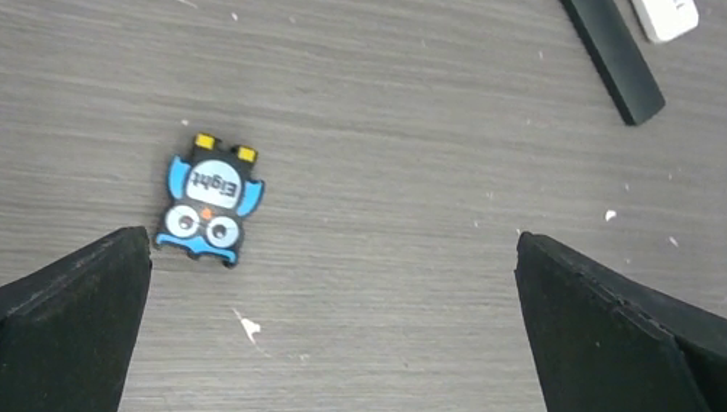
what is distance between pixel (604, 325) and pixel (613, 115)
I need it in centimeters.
41.8 centimeters
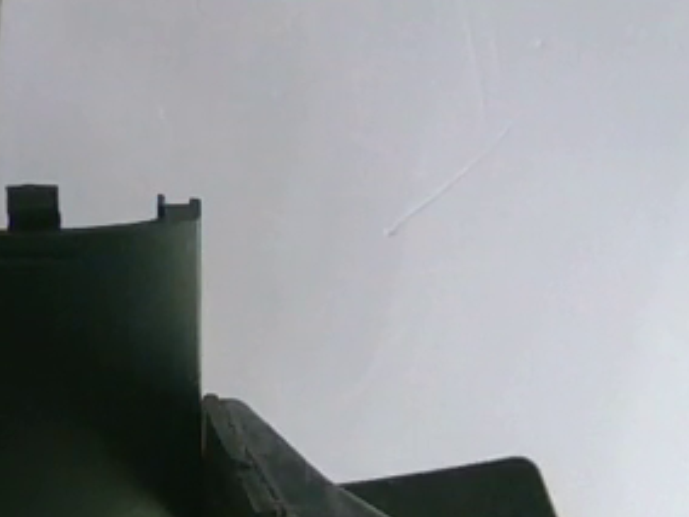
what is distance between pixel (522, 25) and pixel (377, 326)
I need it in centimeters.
23.8 centimeters
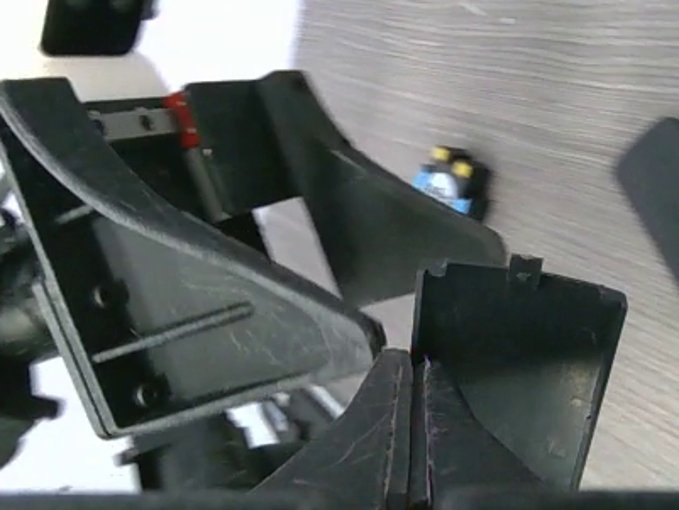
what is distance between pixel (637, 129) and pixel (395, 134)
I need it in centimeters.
21.3 centimeters
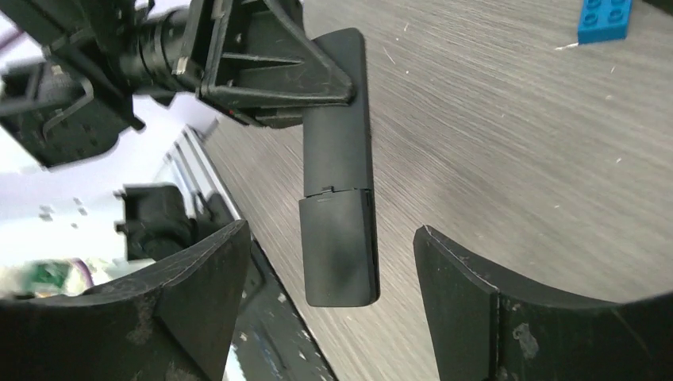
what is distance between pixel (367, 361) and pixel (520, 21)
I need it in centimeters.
36.3 centimeters
